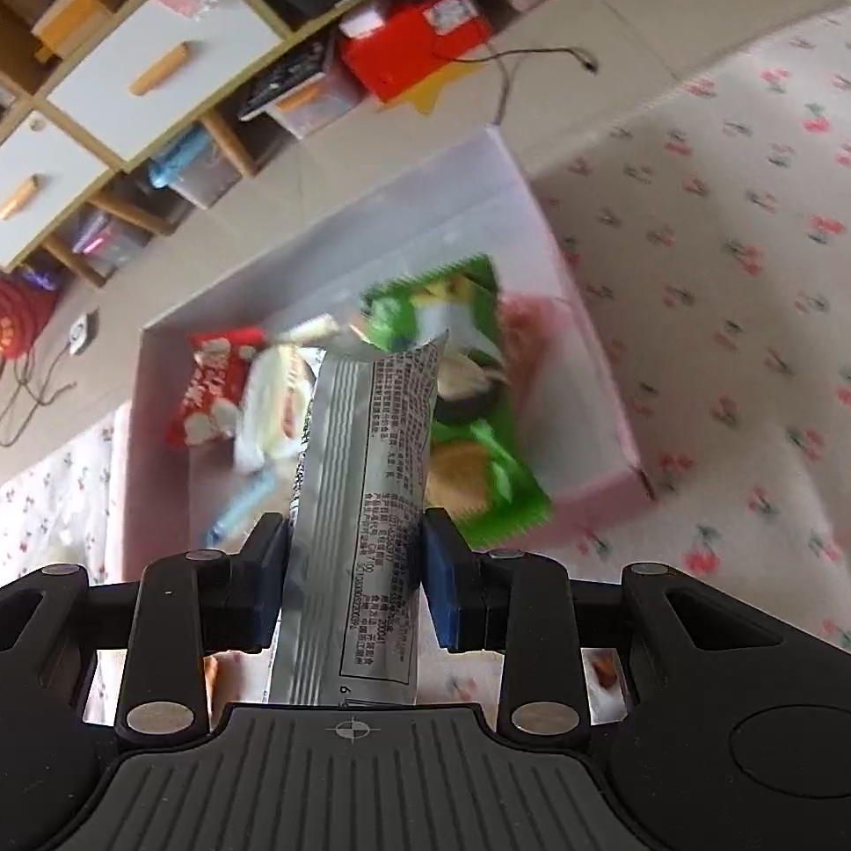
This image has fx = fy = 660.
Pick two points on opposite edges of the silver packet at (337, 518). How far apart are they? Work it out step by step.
True size ~ 2.5 cm
Endpoints: (290, 515), (419, 525)
Size in the image = sqrt((419 - 290)**2 + (525 - 515)**2) = 129 px
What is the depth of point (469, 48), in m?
0.972
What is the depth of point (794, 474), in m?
0.202
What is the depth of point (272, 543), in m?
0.113
